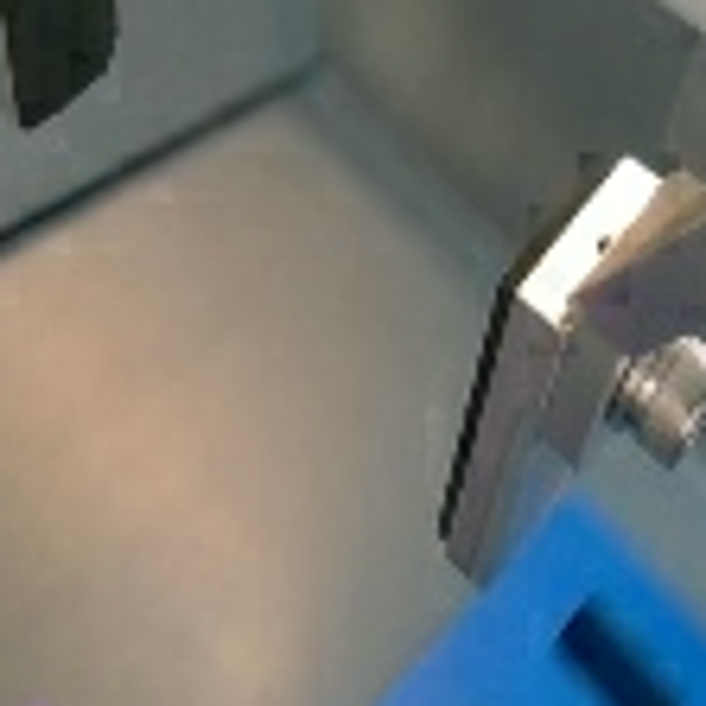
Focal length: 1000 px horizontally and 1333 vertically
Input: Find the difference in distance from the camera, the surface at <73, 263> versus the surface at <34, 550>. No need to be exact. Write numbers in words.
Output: Nine centimetres.
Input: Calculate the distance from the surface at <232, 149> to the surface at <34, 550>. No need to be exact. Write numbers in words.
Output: Twenty-three centimetres.
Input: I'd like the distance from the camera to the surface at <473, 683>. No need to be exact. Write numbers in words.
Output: Thirty-four centimetres.
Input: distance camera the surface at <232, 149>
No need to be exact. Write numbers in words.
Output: Fifty-four centimetres.
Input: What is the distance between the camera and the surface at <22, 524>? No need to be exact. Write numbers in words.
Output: Thirty-seven centimetres.
